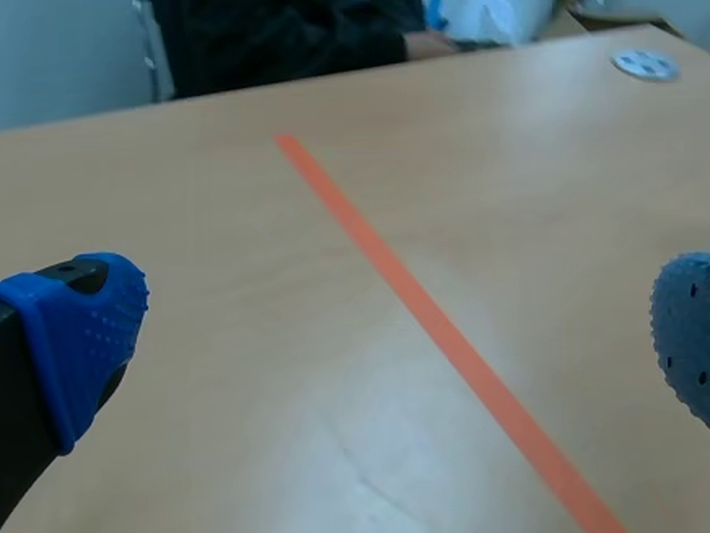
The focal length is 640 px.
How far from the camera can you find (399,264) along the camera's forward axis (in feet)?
1.49

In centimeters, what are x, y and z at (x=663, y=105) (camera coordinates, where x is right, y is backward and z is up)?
(32.6, -67.2, 17.1)

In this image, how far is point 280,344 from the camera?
1.289ft

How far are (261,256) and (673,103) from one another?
49.3 cm

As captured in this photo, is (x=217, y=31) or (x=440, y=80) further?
(x=217, y=31)

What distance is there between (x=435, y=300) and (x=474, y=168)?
0.560 feet

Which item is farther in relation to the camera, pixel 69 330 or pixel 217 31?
pixel 217 31

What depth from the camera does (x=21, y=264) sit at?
0.43 m

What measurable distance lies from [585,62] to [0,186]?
619 millimetres

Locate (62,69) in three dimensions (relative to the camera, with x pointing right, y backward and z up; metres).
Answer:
(-0.456, -0.983, 0.308)

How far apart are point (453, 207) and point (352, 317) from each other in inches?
5.76

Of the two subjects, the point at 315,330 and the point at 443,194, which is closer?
the point at 315,330

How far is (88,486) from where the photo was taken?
0.32m

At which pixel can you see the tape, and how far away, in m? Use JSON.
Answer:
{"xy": [473, 356], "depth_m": 0.397}

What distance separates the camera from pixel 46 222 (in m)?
0.46

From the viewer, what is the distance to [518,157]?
57.2cm

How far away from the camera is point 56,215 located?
46.7 cm

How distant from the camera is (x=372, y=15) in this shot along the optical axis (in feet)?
2.82
